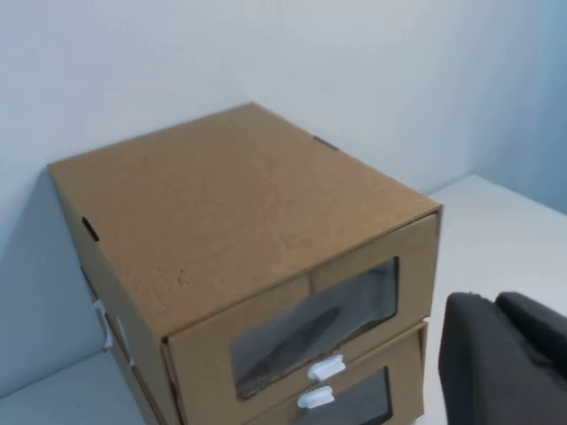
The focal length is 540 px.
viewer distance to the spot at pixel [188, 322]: 373 mm
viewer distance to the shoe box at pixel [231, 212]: 483 mm
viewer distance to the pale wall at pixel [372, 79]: 801 mm
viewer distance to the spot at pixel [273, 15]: 670 mm
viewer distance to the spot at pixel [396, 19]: 771 mm
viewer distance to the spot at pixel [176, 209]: 500 mm
